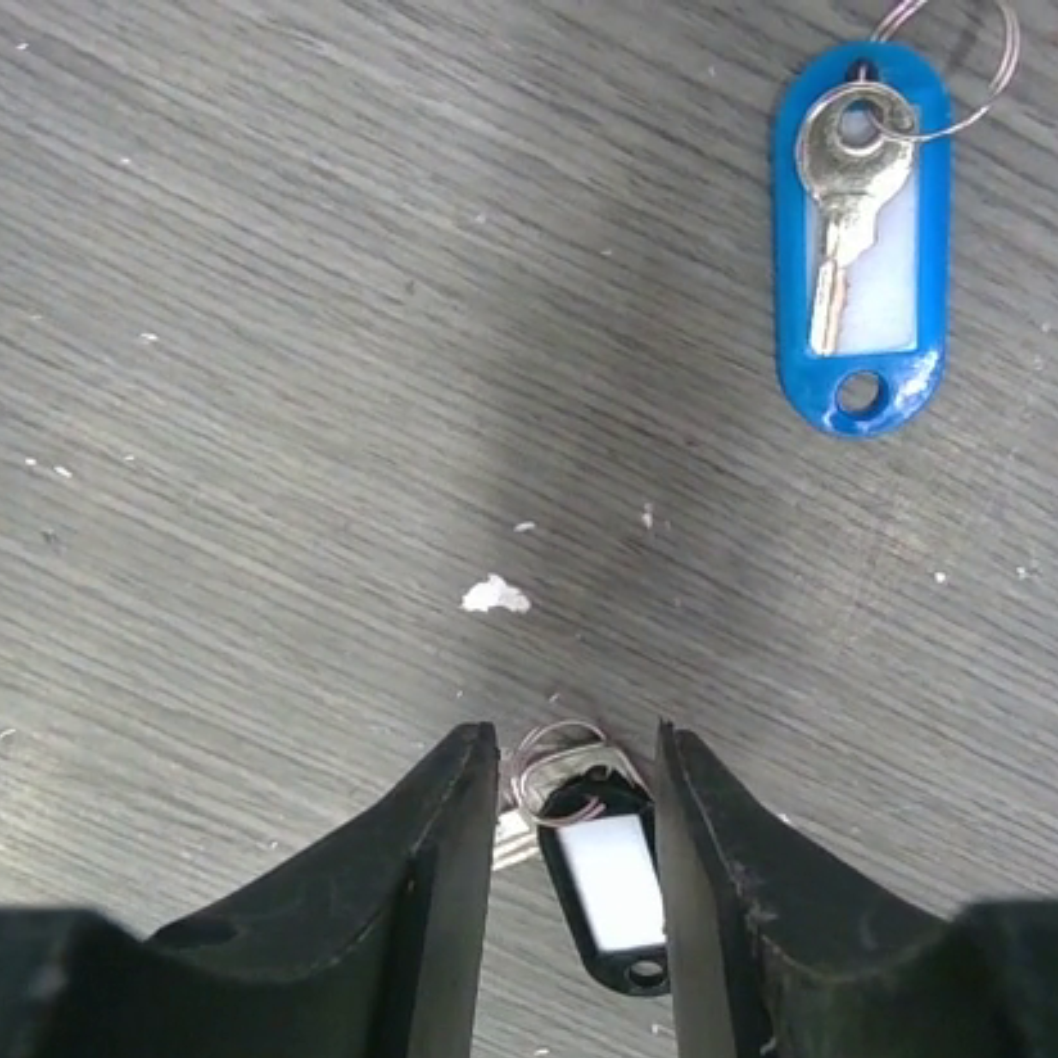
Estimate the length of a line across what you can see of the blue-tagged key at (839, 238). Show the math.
Real span: about 2.2 cm
Edge pixels: (776, 238), (946, 238)
Span in the image = 946 - 776 = 170 px
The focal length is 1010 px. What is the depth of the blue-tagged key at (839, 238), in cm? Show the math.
Depth = focal length * real span / span in the image = 1010 * 2.2 / 170 = 13.1 cm
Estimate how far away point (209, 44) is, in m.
0.13
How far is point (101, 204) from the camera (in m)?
0.14
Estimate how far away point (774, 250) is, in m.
0.13
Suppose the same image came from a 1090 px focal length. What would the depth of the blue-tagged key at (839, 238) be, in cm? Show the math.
Depth = focal length * real span / span in the image = 1090 * 2.2 / 170 = 14.1 cm
